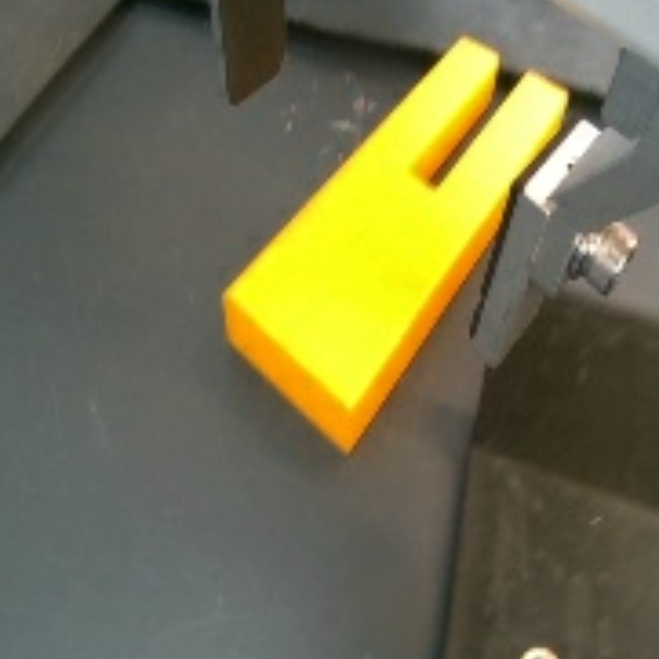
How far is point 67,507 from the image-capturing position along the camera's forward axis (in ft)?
0.55

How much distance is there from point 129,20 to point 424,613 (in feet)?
0.85

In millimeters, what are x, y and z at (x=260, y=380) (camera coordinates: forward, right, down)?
(190, -23, 13)

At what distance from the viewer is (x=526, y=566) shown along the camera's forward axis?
15.5 centimetres

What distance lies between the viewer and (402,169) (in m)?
0.21

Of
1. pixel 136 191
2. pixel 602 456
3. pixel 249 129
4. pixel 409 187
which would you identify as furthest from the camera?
pixel 249 129

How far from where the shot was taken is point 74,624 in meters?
0.15

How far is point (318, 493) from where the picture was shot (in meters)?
0.17

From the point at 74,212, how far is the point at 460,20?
18.3 centimetres

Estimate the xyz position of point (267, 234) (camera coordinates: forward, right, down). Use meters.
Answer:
(0.221, -0.024, -0.028)

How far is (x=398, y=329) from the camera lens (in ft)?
0.57

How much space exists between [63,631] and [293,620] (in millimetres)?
61

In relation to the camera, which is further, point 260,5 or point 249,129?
point 249,129

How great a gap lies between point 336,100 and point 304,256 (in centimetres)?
9.8

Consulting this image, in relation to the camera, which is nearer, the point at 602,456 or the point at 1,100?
the point at 602,456

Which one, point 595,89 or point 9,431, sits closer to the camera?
point 9,431

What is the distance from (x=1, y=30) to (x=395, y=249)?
18.6cm

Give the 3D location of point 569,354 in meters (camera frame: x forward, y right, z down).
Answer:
(0.162, 0.068, 0.005)

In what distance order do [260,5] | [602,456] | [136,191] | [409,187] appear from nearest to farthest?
1. [260,5]
2. [602,456]
3. [409,187]
4. [136,191]

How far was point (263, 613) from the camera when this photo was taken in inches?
6.11

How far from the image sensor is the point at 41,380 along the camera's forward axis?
0.19 meters

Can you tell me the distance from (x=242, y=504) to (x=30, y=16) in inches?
7.76

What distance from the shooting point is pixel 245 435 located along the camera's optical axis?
18.0 centimetres
